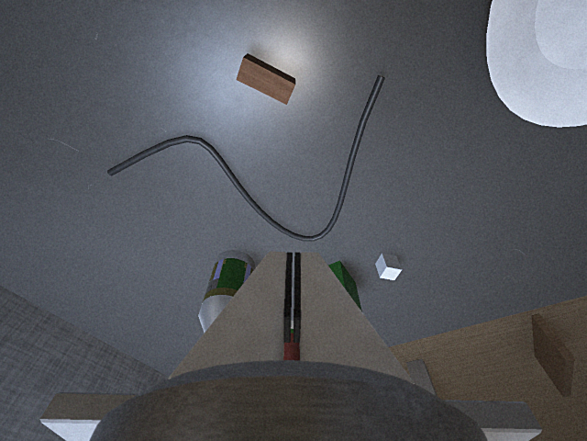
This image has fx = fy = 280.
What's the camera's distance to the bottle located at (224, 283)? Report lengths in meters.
0.322 m.
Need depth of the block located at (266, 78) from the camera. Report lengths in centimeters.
21.9 cm.
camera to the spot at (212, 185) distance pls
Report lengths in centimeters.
30.7 cm.
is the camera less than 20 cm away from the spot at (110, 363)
Nope.
